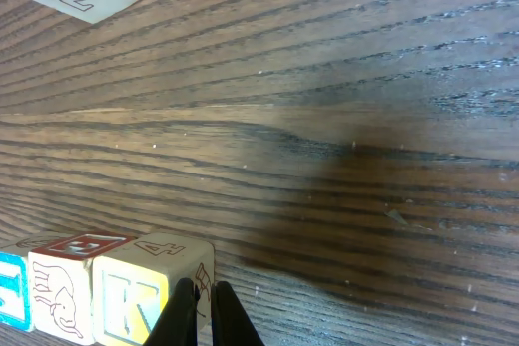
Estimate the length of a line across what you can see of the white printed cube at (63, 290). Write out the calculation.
Actual span ≈ 3.9 cm
Edges: (48, 332), (85, 233)
Span in pixels = sqrt((85 - 48)^2 + (332 - 233)^2) = 106 px
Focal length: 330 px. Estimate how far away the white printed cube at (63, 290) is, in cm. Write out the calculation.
Distance from the camera = focal length * actual span / span in pixels = 330 * 3.9 / 106 = 12.1 cm
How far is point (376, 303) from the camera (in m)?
0.096
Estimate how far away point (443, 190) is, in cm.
8.6
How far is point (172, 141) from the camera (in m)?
0.121
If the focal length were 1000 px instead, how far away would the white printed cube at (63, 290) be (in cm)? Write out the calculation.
Distance from the camera = focal length * actual span / span in pixels = 1000 * 3.9 / 106 = 36.8 cm
